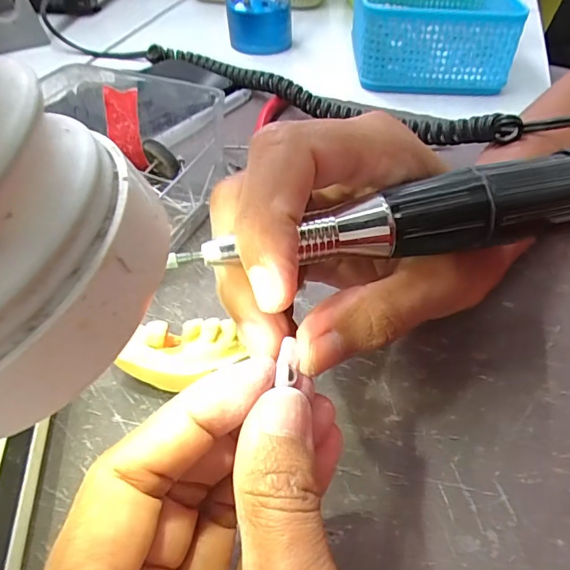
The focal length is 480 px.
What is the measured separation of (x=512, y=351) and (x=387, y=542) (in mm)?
104

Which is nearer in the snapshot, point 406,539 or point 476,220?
point 476,220

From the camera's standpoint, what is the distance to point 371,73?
39.0 cm

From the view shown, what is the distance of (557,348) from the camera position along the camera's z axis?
0.686ft

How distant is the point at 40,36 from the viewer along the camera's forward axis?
1.502ft

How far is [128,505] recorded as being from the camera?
0.358 feet

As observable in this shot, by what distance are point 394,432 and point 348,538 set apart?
0.143 feet

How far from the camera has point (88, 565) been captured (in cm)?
10.1

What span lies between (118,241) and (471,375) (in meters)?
0.169

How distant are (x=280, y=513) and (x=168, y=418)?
0.114ft

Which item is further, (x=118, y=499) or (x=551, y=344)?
(x=551, y=344)

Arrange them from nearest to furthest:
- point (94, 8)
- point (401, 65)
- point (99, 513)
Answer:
1. point (99, 513)
2. point (401, 65)
3. point (94, 8)

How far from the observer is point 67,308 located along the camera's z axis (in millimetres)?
77

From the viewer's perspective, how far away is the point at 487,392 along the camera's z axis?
0.196 m

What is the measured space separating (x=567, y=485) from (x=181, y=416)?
146 mm

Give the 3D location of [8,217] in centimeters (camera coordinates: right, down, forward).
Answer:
(-3.9, -1.0, 7.4)

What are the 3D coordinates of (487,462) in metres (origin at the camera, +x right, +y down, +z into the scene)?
(0.078, 0.069, 0.175)

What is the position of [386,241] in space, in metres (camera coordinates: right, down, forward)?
(0.030, -0.013, 0.139)

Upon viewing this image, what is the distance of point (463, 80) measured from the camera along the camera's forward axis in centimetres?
38.5

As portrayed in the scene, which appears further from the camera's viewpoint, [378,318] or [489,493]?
[489,493]

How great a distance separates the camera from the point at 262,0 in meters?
0.431

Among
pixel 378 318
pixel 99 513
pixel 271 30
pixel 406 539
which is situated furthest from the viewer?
pixel 271 30

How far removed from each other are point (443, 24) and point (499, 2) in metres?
0.141
